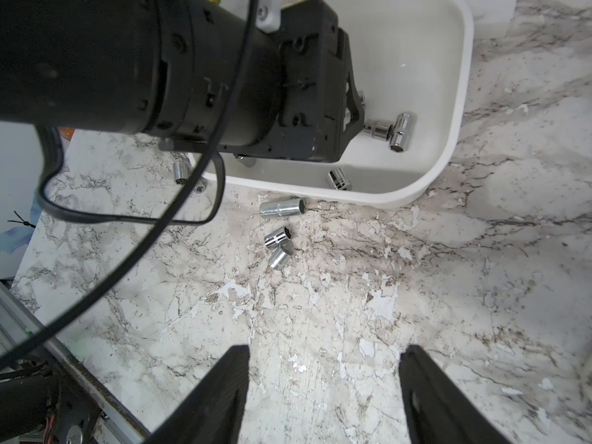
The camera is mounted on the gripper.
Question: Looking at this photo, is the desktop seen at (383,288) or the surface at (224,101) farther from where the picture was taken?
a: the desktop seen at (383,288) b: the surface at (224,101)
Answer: a

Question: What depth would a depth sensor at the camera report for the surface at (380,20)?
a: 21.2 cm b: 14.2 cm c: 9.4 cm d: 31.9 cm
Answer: a

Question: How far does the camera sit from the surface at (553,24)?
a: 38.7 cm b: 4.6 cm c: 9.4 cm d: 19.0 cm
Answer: d

